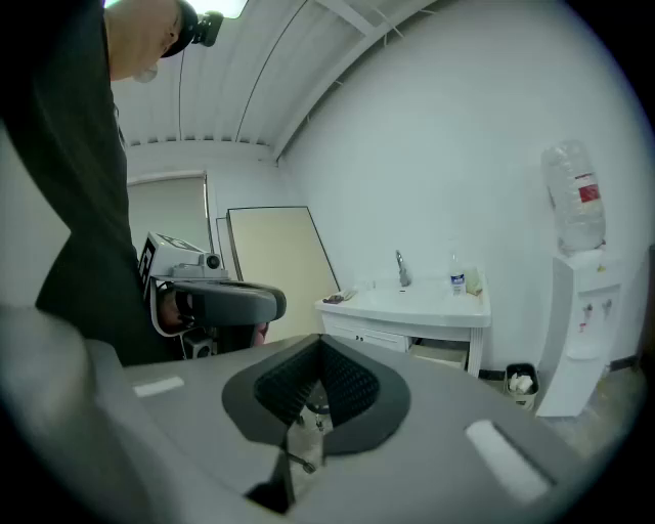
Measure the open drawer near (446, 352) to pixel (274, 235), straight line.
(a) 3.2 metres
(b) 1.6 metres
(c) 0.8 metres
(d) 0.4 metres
b
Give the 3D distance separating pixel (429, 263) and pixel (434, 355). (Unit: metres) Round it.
0.6 metres
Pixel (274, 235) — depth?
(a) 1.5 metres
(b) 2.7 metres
a
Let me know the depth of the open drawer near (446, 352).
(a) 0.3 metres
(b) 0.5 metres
b
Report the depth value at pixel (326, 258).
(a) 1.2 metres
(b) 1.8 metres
b
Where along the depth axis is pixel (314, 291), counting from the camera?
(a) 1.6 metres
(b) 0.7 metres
a
